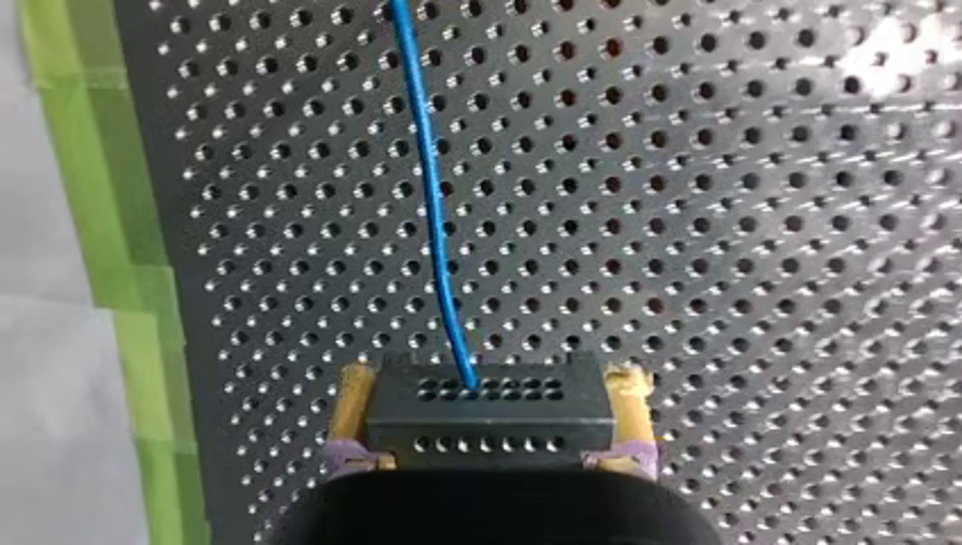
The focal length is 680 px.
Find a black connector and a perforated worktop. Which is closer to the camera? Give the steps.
Black connector: pixel (488, 428), depth ~ 11.6 cm
Perforated worktop: pixel (736, 228), depth ~ 31.7 cm
Depths: 11.6 < 31.7
Closer: black connector
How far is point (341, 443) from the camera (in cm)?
11.8
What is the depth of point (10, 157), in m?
0.362
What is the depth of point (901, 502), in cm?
34.8
